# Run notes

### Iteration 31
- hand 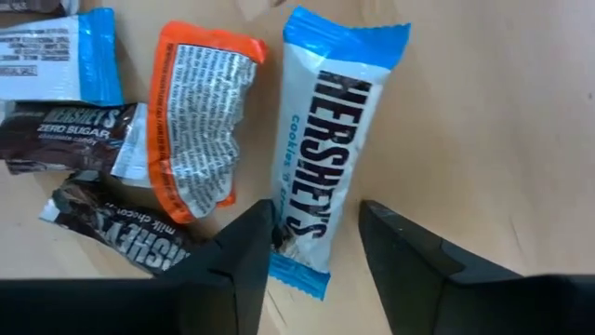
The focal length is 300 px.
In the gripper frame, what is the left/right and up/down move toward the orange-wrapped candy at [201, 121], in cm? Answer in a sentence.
Depth aside, aligning with the orange-wrapped candy at [201, 121] needs a move of 3.8 cm to the left and 3.7 cm up.

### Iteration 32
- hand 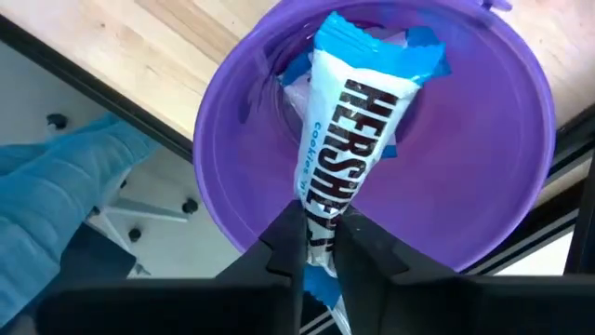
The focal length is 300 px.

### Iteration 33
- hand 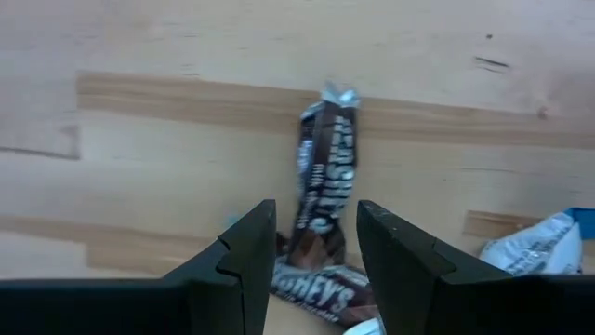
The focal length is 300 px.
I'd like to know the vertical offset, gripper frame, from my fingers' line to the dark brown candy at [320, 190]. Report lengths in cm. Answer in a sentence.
The gripper's vertical error to the dark brown candy at [320, 190], expressed in its own frame, is 0.4 cm up.
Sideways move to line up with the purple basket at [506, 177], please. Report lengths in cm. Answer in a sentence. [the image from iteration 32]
The horizontal offset in the image from the tool tip to the purple basket at [506, 177] is 7.9 cm to the right.
